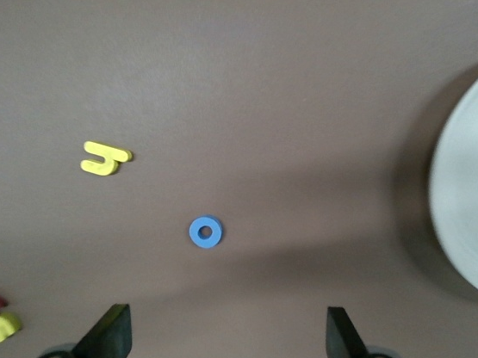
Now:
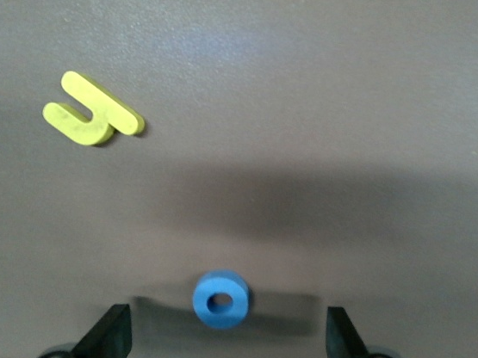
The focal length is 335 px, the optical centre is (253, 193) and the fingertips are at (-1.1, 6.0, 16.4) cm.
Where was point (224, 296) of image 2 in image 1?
[206, 229]
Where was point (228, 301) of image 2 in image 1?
[209, 231]
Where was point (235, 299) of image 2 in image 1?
[211, 227]
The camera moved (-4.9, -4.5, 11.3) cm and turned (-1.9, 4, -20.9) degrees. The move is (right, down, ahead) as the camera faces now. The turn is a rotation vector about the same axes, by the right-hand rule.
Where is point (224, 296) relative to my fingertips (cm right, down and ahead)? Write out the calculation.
Same point in image 1: (206, 229)
Lens distortion: small
Corrected for the turn = (206, 229) rotated by (1.9, -4, 20.9) degrees = (175, 195)
Shift in y = 195 − 296 = -101 px
Pixels from centre = 195 − 193 = 2 px
Depth = (focal length × move down − pixels from centre × move ahead) ÷ shift = (335 × (-4.5) − 2 × 11.3) ÷ (-101) = (-1507.5 − 22.6) ÷ (-101) = -1530.1 ÷ (-101) = 15.1 cm
Right of the camera = (x − centre x) × depth ÷ focal length = (224 − 253) × 15.1 ÷ 335 = -1.3 cm
Down from the camera = (y − centre y) × depth ÷ focal length = (296 − 193) × 15.1 ÷ 335 = 4.6 cm
Offset = (right, down, depth) − fingertips = (-1.3, 4.6, 15.1) − (-1.1, 6.0, 16.4) = (-0.2, -1.4, -1.3) cm
Would the fingertips close on that exact spot? maybe
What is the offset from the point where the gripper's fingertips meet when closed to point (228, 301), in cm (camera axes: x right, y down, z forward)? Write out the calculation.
Same point in image 1: (209, 231)
Lens distortion: small
Corrected for the turn = (209, 231) rotated by (1.9, -4, 20.9) degrees = (177, 198)
Shift in y = 198 − 301 = -103 px
Pixels from centre = 198 − 193 = 5 px
Depth = (focal length × move down − pixels from centre × move ahead) ÷ shift = (335 × (-4.5) − 5 × 11.3) ÷ (-103) = (-1507.5 − 56.5) ÷ (-103) = -1564 ÷ (-103) = 15.2 cm
Right of the camera = (x − centre x) × depth ÷ focal length = (228 − 253) × 15.2 ÷ 335 = -1.1 cm
Down from the camera = (y − centre y) × depth ÷ focal length = (301 − 193) × 15.2 ÷ 335 = 4.9 cm
Offset = (right, down, depth) − fingertips = (-1.1, 4.9, 15.2) − (-1.1, 6.0, 16.4) = (0.0, -1.1, -1.2) cm
Would the fingertips close on that exact spot? maybe
